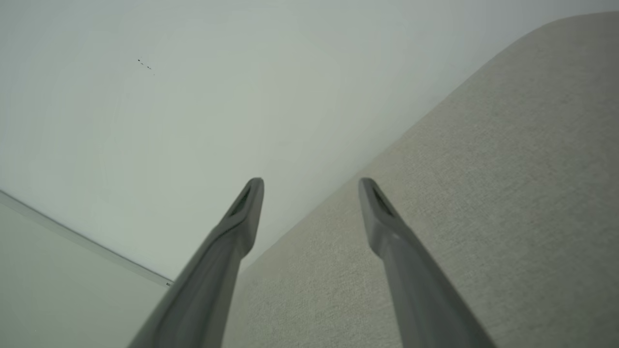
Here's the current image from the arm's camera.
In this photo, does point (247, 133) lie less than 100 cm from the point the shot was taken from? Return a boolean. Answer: True
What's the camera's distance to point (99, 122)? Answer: 64.1 cm
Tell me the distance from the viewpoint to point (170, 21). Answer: 50.4 cm
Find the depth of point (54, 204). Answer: 81.7 cm
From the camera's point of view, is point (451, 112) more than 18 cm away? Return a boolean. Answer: True
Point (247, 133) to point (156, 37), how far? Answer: 29.4 cm
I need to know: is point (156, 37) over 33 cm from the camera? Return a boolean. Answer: True
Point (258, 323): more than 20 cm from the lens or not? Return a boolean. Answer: True
